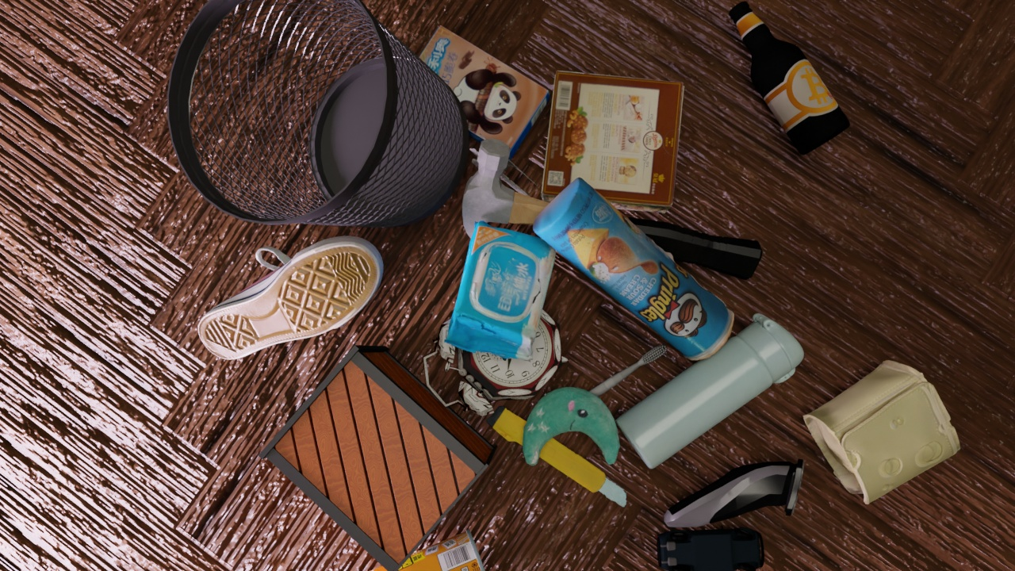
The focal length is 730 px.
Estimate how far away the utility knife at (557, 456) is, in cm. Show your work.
Edges: (492, 415), (627, 501)
True size across the line of sight ≈ 17.8 cm
Apparent size = √((627 − 492)² + (501 − 415)²) = 160 px
Distance from the camera = focal length × true size / apparent size = 730 × 17.8 / 160 = 81.2 cm
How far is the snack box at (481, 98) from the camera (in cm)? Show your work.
Edges: (420, 54), (533, 126)
True size across the line of sight ≈ 15.4 cm
Apparent size = √((533 − 420)² + (126 − 54)²) = 134 px
Distance from the camera = focal length × true size / apparent size = 730 × 15.4 / 134 = 83.9 cm
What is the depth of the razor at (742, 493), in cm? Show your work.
Edges: (667, 509), (798, 491)
True size across the line of sight ≈ 14.1 cm
Apparent size = √((798 − 667)² + (509 − 491)²) = 132 px
Distance from the camera = focal length × true size / apparent size = 730 × 14.1 / 132 = 78.0 cm
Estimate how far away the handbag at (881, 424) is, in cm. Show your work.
Edges: (827, 462), (939, 396)
True size across the line of sight ≈ 13.6 cm
Apparent size = √((939 − 827)² + (462 − 396)²) = 130 px
Distance from the camera = focal length × true size / apparent size = 730 × 13.6 / 130 = 76.4 cm
